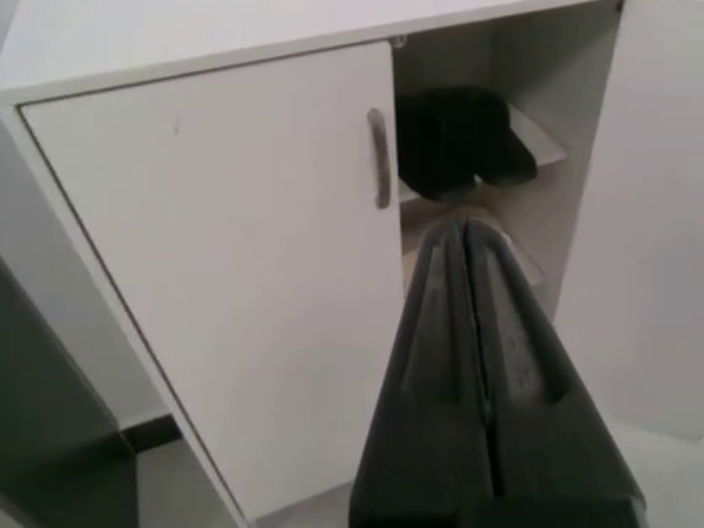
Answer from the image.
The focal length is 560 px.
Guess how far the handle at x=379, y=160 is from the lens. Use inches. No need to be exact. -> The depth is 15 inches.
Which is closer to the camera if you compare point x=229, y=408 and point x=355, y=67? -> Should be point x=355, y=67.
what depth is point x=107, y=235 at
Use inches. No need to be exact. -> Around 13 inches.
